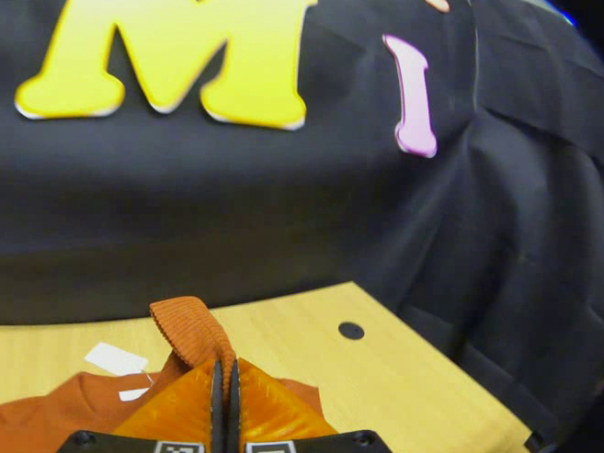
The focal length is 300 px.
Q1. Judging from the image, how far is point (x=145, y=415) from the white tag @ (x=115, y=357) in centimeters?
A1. 34.4 centimetres

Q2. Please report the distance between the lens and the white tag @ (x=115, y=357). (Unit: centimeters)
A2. 31.0 centimetres

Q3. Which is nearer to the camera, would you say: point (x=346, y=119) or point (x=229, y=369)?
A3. point (x=229, y=369)

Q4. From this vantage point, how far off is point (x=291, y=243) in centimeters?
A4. 49.3 centimetres

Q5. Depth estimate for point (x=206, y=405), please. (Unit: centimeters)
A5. 8.3 centimetres

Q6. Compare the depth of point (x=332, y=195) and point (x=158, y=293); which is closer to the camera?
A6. point (x=158, y=293)

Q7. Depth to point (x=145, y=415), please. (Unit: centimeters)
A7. 6.8 centimetres

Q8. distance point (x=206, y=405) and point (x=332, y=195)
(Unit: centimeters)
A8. 43.9 centimetres

